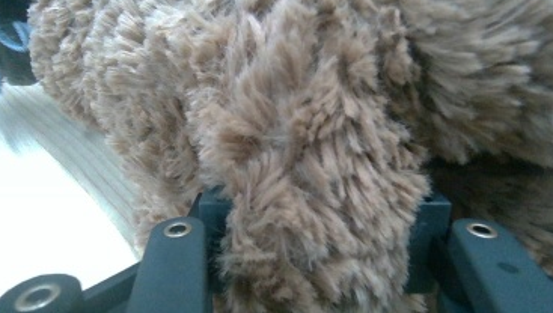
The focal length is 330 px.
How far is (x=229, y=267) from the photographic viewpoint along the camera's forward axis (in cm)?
7.5

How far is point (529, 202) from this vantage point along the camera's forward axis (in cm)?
8.5

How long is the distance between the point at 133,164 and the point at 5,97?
0.252 metres

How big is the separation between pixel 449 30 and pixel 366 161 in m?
0.033

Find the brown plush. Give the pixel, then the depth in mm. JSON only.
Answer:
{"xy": [302, 163], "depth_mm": 75}

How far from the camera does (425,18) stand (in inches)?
2.80

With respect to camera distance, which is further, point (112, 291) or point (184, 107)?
point (184, 107)

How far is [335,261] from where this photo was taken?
0.070 metres

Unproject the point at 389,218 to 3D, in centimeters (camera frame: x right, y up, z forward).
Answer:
(2.5, -1.4, 7.2)

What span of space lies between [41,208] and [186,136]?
13.2cm

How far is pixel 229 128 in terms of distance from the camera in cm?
8.0

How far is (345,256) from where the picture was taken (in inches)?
2.75

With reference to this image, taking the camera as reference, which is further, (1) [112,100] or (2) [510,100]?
(1) [112,100]

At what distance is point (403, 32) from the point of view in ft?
0.236

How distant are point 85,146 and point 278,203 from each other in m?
0.192

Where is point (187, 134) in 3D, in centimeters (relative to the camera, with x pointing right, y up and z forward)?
(-2.6, 0.6, 9.7)

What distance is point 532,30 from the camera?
6.6 cm
